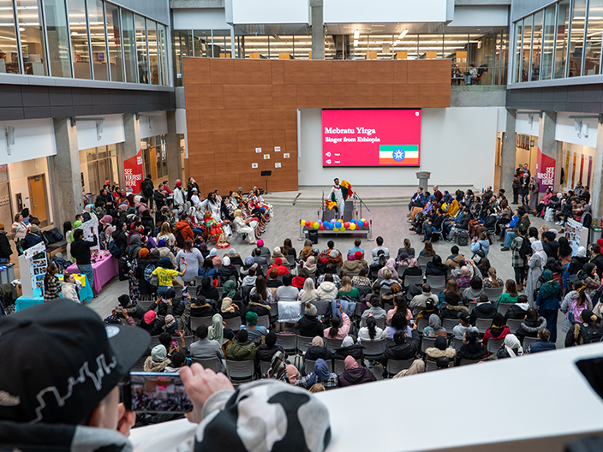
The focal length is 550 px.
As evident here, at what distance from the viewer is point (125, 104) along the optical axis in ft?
70.6

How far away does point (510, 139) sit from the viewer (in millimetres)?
24965

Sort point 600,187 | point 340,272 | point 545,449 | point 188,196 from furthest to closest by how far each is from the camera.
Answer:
point 188,196
point 600,187
point 340,272
point 545,449

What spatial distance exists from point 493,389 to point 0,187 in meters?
17.1

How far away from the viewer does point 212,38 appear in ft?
88.6

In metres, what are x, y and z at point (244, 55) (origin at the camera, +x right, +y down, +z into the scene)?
(-2.69, -8.14, 26.27)

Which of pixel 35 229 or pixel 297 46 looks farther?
pixel 297 46

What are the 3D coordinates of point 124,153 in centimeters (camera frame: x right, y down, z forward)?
(-735, -302, 2334)

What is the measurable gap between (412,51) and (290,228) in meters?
12.3

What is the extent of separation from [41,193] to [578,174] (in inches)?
745

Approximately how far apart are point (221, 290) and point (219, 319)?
253 centimetres

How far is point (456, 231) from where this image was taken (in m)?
16.1

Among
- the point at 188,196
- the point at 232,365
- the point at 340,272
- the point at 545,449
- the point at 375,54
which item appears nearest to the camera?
the point at 545,449

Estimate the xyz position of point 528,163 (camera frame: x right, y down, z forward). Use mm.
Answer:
(10684, -2920, 25061)

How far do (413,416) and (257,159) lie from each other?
77.6 ft

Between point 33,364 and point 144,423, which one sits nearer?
point 33,364

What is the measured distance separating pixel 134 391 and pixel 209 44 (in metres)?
27.4

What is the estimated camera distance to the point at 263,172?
24455 millimetres

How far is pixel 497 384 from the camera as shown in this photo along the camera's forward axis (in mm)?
1338

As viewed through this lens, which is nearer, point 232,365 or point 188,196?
point 232,365

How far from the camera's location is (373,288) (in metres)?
9.79

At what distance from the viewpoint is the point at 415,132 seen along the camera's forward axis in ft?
80.8

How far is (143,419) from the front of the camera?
210 inches
